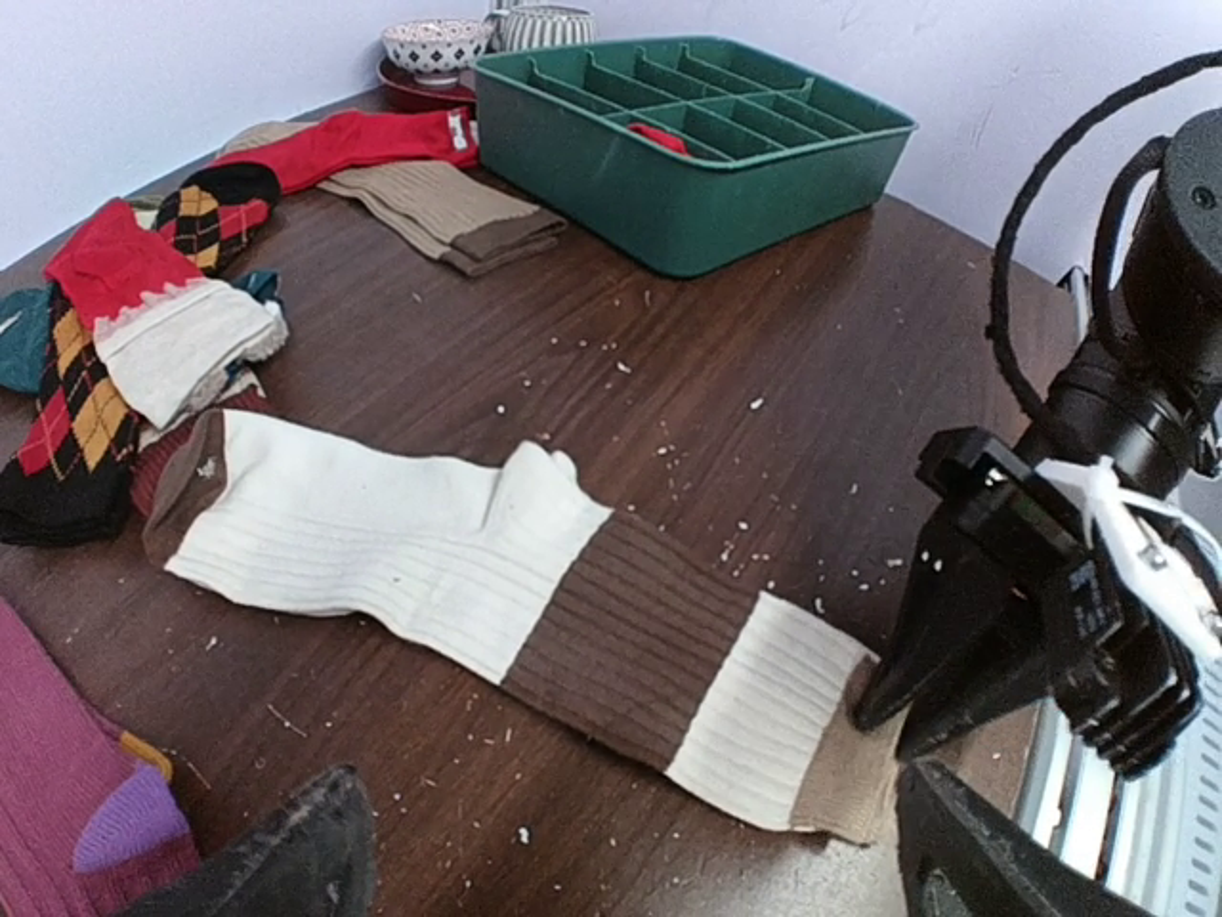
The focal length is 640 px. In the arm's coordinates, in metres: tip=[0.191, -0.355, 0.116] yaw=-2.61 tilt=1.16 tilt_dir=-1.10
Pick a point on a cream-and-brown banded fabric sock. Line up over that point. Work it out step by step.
Cream-and-brown banded fabric sock: pixel (575, 606)
Where the gripper would land: (587, 872)
Gap right in the image ~ -0.008 m
Gap up in the image ~ 0.093 m
Image right, in the arm's axes = (cos(yaw), sin(yaw)) = (cos(-2.61), sin(-2.61)) = (-0.862, -0.507)
Image up, in the arm's axes = (-sin(yaw), cos(yaw)) = (0.507, -0.862)
Move = gap right * image right + gap up * image up = -0.008 * (-0.862, -0.507) + 0.093 * (0.507, -0.862) = (0.054, -0.076) m
New position = tip + move = (0.191, -0.355) + (0.054, -0.076) = (0.245, -0.431) m
Distance to move = sqrt(0.054**2 + (-0.076)**2) = 0.093 m
Lined up already (within 0.02 m)? 0.093 >= 0.02, so no
